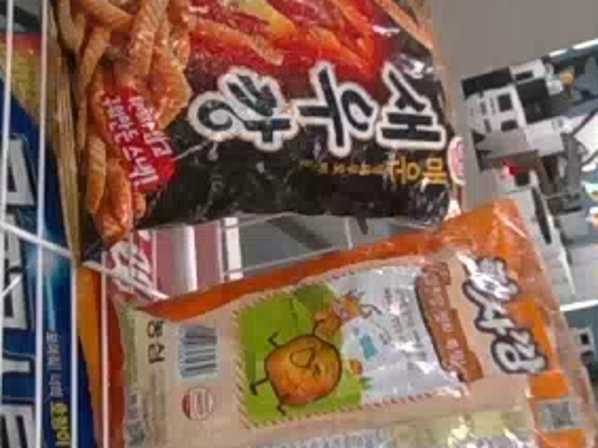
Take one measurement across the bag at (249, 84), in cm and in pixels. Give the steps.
Actual span ≈ 18.4 cm
Edges: (72, 103), (433, 66)
Span in pixels = √((433 − 72)² + (103 − 66)²) = 363 px
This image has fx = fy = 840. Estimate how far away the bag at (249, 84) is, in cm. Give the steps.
Depth = focal length × actual span / span in pixels = 840 × 18.4 / 363 = 42.6 cm
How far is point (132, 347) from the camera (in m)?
0.369
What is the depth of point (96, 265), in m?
0.393
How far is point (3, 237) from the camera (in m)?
0.399
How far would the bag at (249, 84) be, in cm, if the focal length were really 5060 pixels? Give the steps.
Depth = focal length × actual span / span in pixels = 5060 × 18.4 / 363 = 256.5 cm
